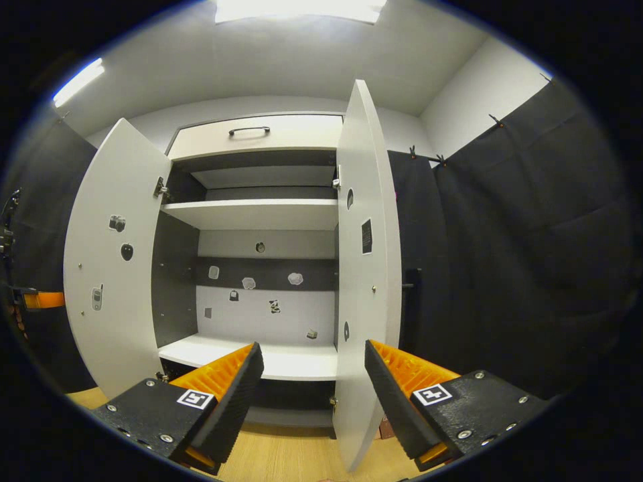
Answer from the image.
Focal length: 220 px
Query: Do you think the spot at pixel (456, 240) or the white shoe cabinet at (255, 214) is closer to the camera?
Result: the white shoe cabinet at (255, 214)
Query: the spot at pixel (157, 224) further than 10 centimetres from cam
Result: yes
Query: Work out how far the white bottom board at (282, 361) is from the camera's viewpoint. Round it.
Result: 36 centimetres
